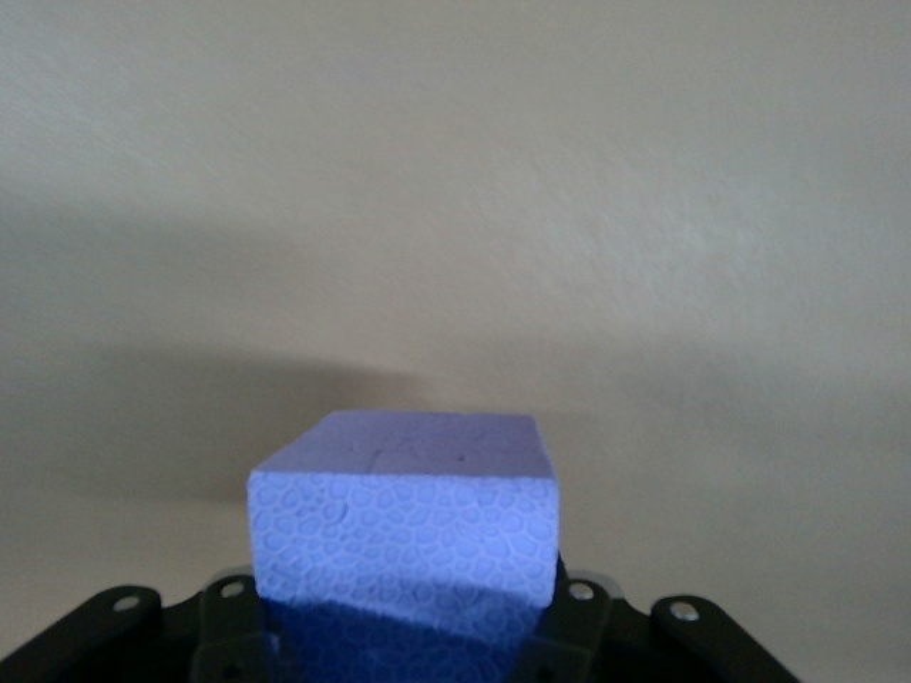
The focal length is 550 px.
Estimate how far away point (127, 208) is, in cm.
20.0
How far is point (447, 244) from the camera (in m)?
0.217
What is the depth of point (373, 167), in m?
0.208
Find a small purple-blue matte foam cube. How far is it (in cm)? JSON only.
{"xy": [409, 520], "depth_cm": 10.5}
